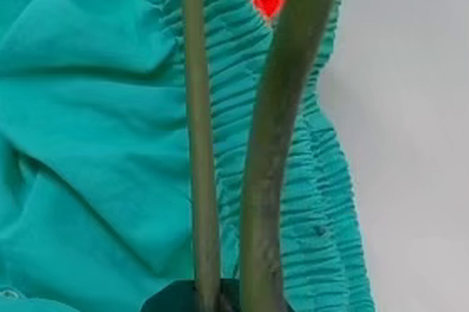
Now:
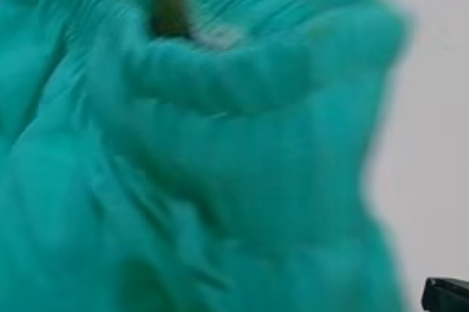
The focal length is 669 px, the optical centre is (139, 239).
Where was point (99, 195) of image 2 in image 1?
moved
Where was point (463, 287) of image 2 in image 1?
on the gripper
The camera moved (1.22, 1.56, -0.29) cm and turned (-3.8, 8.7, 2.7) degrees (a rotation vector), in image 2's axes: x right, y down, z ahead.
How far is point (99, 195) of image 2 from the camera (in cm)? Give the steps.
In image 1: it moved, so can't triangulate
Depth ≈ 12.1 cm
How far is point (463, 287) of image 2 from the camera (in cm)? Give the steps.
In image 1: it moves with the camera, so can't triangulate
Depth ≈ 9.9 cm
